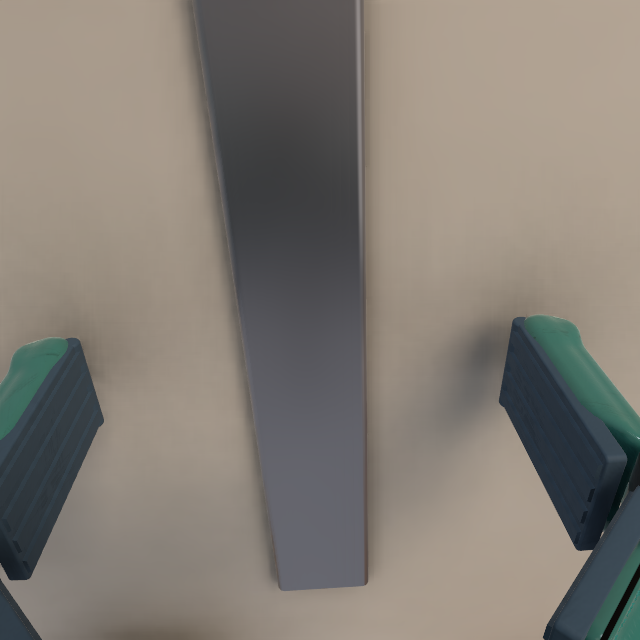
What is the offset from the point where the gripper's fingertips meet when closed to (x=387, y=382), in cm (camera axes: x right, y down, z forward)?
(2.2, 0.5, 1.5)

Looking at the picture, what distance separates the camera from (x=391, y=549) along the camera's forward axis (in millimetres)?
188

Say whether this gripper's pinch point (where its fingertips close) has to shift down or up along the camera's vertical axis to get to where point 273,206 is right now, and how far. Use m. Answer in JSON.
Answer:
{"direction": "up", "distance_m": 0.035}

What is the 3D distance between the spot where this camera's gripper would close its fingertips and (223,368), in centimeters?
2.2

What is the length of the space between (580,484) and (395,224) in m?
0.063

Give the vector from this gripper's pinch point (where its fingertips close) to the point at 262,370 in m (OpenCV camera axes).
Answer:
(-0.009, 0.001, 0.005)

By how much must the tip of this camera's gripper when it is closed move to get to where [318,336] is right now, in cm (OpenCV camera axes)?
(0.4, -0.7, 0.0)

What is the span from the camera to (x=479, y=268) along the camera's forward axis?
0.134 meters

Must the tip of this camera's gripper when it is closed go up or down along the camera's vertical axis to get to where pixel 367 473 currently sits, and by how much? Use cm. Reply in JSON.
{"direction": "down", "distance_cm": 3.2}

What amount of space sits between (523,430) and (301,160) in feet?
0.244

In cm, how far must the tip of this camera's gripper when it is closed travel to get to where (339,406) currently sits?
1.9

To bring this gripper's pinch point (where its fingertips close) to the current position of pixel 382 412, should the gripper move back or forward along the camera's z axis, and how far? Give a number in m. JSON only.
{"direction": "forward", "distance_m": 0.020}

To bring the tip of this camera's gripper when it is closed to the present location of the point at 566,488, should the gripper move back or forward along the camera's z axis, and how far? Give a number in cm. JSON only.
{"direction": "back", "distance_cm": 2.9}

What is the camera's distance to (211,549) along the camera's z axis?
184mm

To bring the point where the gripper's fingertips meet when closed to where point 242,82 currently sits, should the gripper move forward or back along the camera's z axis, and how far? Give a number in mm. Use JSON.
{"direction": "back", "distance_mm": 30}

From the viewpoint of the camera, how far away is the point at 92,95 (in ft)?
0.363

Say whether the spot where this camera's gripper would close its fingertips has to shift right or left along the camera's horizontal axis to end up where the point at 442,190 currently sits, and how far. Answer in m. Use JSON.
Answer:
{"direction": "right", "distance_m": 0.031}

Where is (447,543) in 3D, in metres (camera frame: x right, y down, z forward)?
(0.041, 0.073, 0.187)

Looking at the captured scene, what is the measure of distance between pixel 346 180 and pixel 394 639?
180 mm

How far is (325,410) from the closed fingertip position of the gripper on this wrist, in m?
0.019
